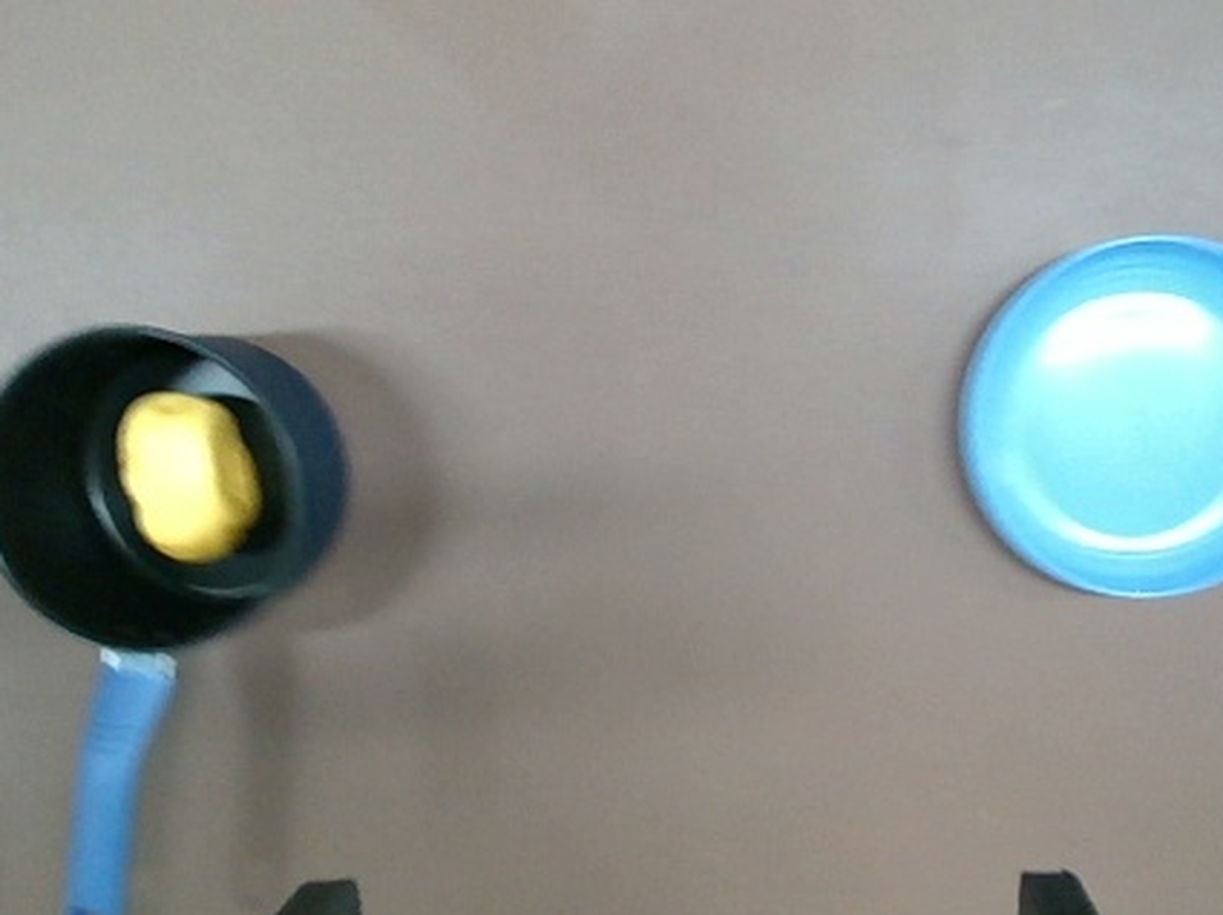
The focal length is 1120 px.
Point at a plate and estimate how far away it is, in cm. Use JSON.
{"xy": [1152, 389], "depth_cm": 61.5}
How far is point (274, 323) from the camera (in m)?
0.64
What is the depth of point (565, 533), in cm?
64.7
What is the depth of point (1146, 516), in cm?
62.4
